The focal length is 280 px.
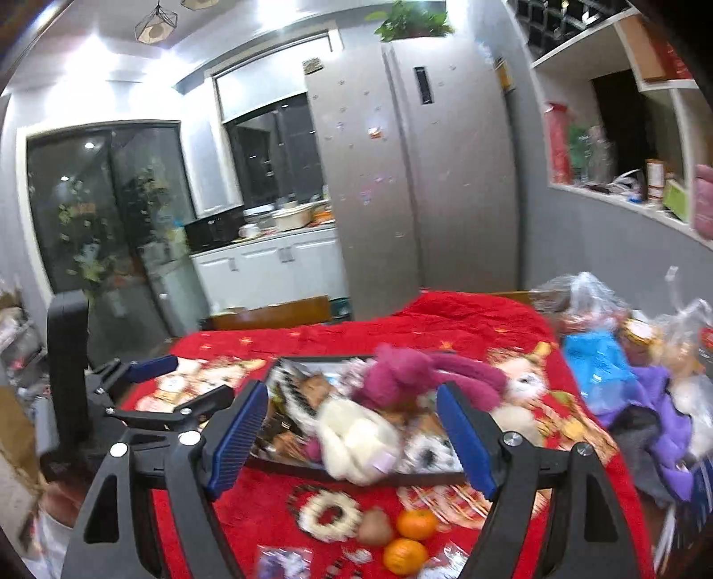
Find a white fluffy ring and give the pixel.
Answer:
(329,517)

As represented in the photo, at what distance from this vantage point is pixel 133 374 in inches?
7.59

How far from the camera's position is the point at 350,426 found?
0.886 ft

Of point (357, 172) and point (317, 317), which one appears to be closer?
point (317, 317)

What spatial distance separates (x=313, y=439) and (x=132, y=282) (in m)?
1.985

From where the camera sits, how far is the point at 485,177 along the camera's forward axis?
103.0 cm

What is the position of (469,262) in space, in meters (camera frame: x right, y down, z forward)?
(0.579, -0.224, 1.237)

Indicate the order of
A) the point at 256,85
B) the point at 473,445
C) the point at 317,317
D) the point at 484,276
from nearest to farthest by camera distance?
the point at 473,445 < the point at 317,317 < the point at 484,276 < the point at 256,85

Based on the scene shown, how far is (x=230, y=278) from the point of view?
2026 mm

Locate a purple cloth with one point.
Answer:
(664, 401)

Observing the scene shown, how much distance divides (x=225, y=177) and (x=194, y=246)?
654mm

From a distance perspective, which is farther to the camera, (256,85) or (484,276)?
(256,85)

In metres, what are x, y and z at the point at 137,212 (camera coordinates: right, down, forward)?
(-1.595, -0.712, 1.492)

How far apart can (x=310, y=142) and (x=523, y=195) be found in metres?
1.625

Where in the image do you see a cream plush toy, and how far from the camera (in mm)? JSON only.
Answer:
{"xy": [352, 433], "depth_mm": 264}

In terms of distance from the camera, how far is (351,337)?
0.569 metres

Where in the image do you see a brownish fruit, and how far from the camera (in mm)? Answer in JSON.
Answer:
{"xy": [374, 527], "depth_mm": 207}

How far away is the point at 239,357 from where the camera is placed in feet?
1.888

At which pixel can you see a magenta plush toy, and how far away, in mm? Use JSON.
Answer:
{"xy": [400, 379], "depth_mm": 299}

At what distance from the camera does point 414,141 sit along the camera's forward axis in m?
1.025

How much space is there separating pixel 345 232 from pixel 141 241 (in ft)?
5.135

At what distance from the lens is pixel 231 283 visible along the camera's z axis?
2.049 meters
